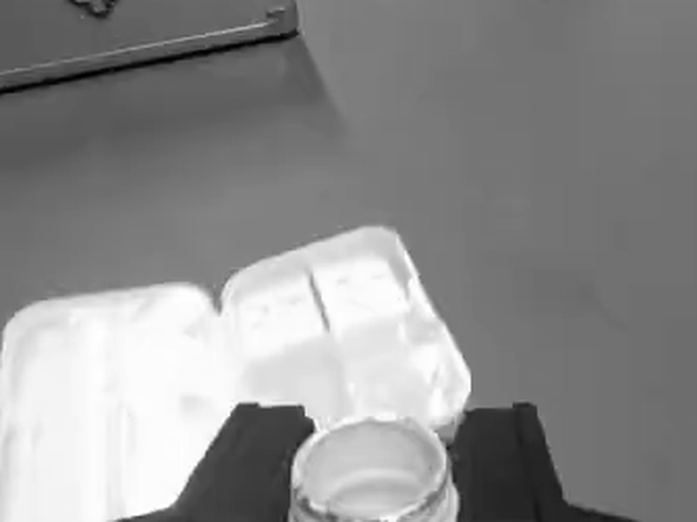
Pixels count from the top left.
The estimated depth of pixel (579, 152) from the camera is 40.7 cm.
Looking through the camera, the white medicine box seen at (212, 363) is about 30.2 cm away.
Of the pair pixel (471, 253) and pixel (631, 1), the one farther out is pixel (631, 1).
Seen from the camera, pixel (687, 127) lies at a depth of 41.5 cm.
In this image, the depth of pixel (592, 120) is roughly 42.9 cm.
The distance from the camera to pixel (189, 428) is 28.1 cm.
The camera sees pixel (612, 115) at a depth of 43.3 cm.
